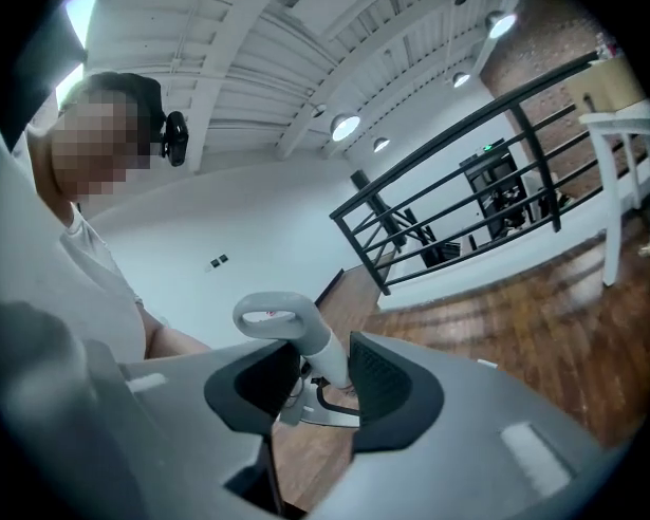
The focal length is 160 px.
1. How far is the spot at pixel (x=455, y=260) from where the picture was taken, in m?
~0.920m
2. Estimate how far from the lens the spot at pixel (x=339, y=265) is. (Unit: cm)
~309.6cm
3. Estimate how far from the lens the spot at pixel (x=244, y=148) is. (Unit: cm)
~225.5cm
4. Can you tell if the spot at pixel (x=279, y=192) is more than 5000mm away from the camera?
nope
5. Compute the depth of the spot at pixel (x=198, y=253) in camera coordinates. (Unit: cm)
~154.0cm
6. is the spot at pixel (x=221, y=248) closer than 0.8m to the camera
nope
